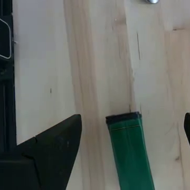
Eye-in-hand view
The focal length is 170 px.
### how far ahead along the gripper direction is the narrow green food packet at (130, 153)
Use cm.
about 1.8cm

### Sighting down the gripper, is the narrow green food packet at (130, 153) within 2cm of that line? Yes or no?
no

